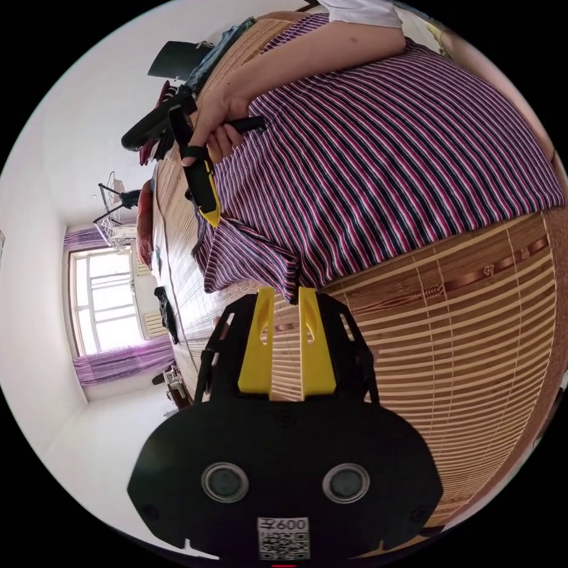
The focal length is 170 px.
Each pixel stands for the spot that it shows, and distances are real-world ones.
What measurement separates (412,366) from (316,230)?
0.628ft

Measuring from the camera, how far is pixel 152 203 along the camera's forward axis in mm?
1217

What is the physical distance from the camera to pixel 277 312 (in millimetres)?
277

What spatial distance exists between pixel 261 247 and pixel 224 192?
0.625 feet

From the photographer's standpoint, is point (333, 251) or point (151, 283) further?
point (151, 283)

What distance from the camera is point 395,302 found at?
0.501ft

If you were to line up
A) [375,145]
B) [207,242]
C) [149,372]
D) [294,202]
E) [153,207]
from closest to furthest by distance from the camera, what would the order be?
1. [375,145]
2. [294,202]
3. [207,242]
4. [153,207]
5. [149,372]

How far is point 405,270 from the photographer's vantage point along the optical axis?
0.14 metres

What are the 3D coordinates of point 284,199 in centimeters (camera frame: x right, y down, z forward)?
(0.0, -11.9, 22.3)

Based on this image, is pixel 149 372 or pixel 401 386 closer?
pixel 401 386

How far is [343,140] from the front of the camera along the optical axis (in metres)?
0.15

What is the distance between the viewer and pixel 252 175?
261 mm

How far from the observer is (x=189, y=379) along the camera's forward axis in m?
1.11

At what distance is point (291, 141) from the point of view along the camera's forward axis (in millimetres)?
199

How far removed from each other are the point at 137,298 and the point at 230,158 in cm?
504.7

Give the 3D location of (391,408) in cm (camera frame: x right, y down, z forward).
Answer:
(13.9, 15.9, 15.6)

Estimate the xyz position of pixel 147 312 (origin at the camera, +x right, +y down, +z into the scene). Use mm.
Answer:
(-3663, 740, 3672)

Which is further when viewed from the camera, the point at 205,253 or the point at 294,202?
the point at 205,253

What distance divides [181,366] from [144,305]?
12.230 ft

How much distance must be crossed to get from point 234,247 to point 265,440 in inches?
12.70

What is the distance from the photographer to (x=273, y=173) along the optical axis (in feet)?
0.76

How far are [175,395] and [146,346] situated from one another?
97.78 inches

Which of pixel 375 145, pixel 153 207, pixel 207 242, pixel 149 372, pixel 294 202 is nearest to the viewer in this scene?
pixel 375 145
